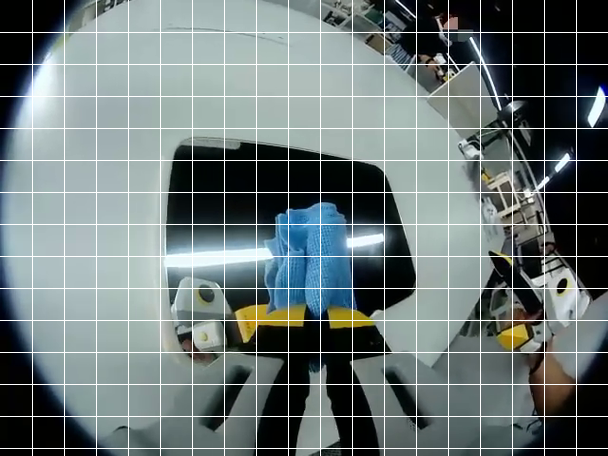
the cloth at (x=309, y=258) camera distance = 5.1 inches
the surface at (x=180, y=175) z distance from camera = 4.7 inches
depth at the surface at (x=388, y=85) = 19.3 inches
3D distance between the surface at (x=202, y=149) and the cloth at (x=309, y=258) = 4.6 inches
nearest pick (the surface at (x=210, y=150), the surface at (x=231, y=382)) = the surface at (x=231, y=382)
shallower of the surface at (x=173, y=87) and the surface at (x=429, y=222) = the surface at (x=173, y=87)
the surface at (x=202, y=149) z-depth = 5.2 inches
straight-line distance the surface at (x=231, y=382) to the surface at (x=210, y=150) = 6.0 inches
